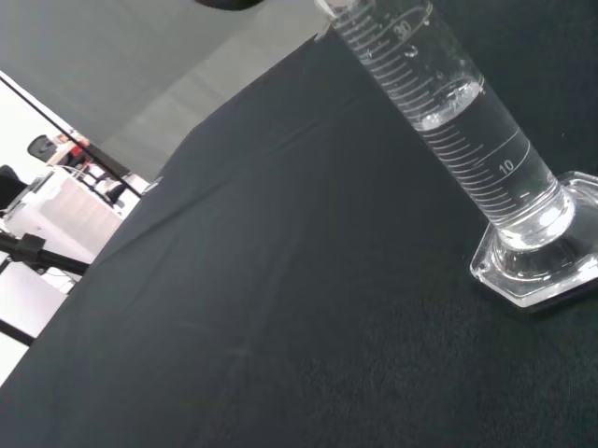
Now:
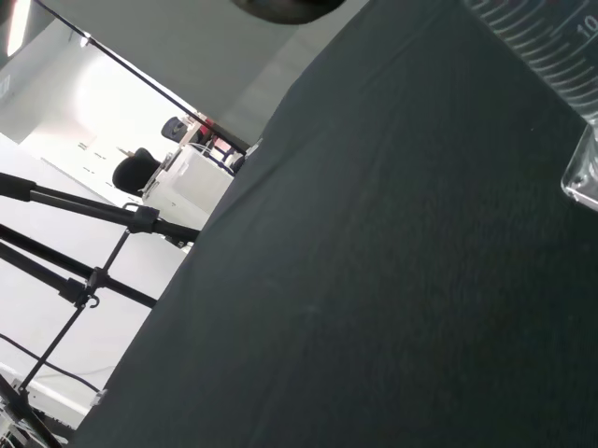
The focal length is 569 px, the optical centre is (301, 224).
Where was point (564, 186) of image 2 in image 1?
[473, 270]
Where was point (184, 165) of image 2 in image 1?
[55, 189]
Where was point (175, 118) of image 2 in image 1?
[43, 136]
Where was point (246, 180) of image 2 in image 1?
[145, 218]
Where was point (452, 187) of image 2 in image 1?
[375, 256]
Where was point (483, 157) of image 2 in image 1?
[401, 234]
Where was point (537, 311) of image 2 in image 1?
[453, 366]
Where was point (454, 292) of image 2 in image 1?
[382, 347]
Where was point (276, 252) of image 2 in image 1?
[192, 296]
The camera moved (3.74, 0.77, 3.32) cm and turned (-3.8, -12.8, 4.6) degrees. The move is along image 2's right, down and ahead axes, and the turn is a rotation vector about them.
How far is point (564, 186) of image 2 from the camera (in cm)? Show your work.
Match in image 1: (473, 270)
Lens distortion: small
Corrected for the turn = (473, 270) rotated by (3.8, 12.8, -4.6) degrees = (626, 214)
Disparity in x = 626 - 564 = 62 px
Pixels from centre = 626 - 301 = 325 px
Depth = (focal length × move right - pixels from centre × move ahead) / disparity = (569 × 3.74 - 325 × 3.32) / 62 = (2128.06 - 1079) / 62 = 1049.06 / 62 = 16.9 cm
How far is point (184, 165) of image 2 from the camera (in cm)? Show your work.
Match in image 1: (55, 189)
Lens distortion: small
Corrected for the turn = (55, 189) rotated by (3.8, 12.8, -4.6) degrees = (191, 168)
Disparity in x = 191 - 184 = 7 px, too small to triangulate
Depth by eye ≈ 290.7 cm
